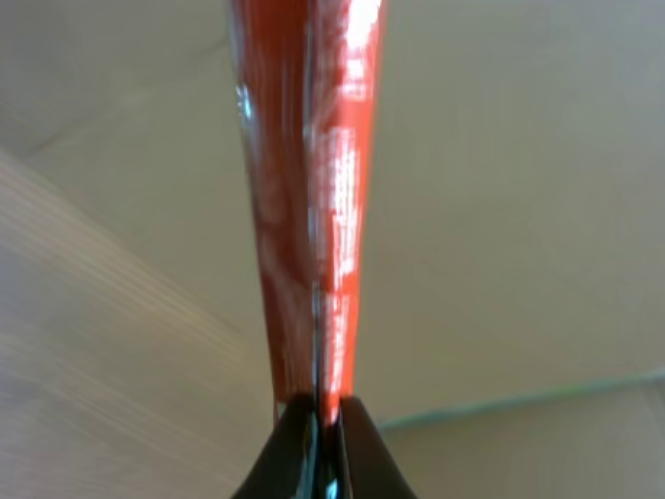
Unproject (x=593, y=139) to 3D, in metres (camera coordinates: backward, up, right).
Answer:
(-0.374, 0.088, 0.210)

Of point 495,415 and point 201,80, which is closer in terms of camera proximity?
point 201,80

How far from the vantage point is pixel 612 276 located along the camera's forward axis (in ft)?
1.694

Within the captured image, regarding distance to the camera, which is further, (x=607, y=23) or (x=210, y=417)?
(x=210, y=417)

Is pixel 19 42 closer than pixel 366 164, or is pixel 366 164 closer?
pixel 19 42

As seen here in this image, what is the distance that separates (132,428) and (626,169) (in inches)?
17.98

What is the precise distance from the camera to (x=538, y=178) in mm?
403

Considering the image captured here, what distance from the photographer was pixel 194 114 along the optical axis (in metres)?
0.350

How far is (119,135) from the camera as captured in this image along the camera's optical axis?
0.359 metres

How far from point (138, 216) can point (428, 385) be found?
48.9 cm

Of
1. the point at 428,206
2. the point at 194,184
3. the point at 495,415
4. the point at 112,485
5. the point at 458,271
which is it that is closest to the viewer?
the point at 112,485

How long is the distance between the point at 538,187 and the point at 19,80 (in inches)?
16.24

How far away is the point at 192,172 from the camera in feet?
1.276

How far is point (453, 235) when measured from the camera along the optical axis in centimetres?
45.2

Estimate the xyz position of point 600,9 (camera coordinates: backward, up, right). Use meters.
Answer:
(-0.301, 0.156, 0.174)

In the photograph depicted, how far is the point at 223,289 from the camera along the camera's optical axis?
507 millimetres

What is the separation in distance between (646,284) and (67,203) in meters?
0.596

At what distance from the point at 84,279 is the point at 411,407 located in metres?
0.568

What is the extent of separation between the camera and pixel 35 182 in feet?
1.151

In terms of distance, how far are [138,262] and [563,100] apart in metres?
0.374

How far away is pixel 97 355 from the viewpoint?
0.353 metres

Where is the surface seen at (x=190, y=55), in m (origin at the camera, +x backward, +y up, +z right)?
(-0.315, 0.131, -0.096)

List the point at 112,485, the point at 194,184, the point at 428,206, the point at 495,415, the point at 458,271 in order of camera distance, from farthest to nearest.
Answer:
1. the point at 495,415
2. the point at 458,271
3. the point at 428,206
4. the point at 194,184
5. the point at 112,485
